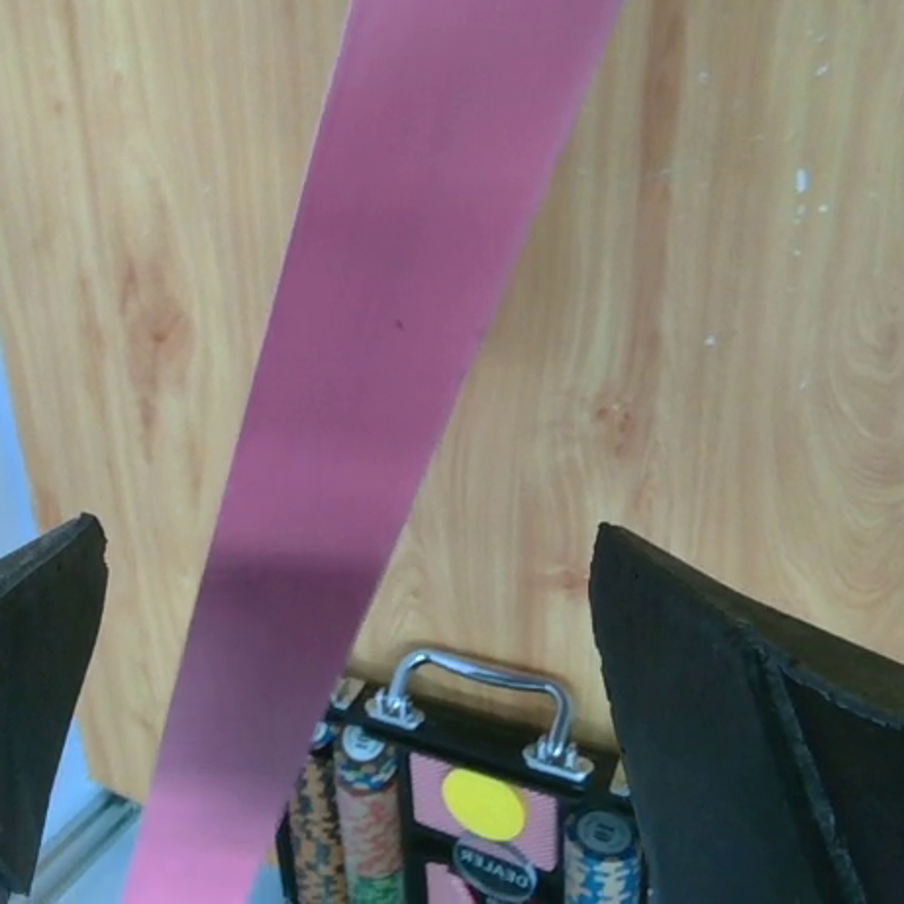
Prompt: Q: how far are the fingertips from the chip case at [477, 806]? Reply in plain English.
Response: Around 39.1 centimetres, I'd say.

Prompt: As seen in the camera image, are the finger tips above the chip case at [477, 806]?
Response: Yes.

